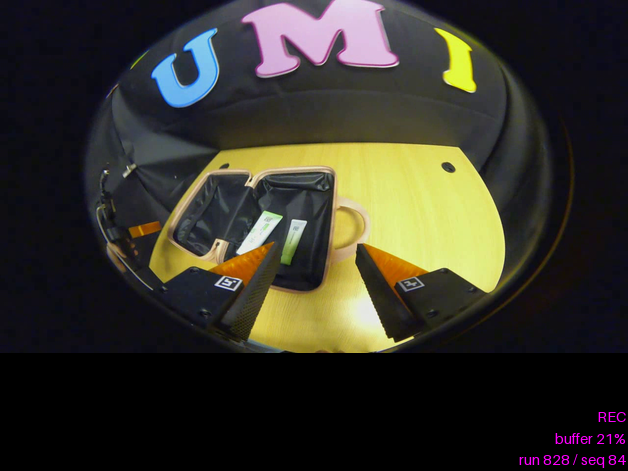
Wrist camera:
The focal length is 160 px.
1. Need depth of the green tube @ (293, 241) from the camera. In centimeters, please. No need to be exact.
32 cm
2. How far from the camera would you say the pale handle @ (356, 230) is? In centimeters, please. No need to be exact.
33 cm
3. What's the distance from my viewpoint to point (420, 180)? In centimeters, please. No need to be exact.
40 cm
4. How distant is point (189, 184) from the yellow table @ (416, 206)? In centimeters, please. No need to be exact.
96 cm
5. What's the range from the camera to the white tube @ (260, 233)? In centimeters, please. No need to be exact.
32 cm
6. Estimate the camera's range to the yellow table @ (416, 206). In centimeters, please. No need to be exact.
34 cm
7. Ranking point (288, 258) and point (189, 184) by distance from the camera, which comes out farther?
Point (189, 184)
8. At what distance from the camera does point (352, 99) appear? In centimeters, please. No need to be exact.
38 cm
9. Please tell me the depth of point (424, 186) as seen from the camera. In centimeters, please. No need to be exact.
38 cm
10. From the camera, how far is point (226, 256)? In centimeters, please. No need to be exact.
25 cm
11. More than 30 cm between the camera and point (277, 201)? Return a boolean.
True
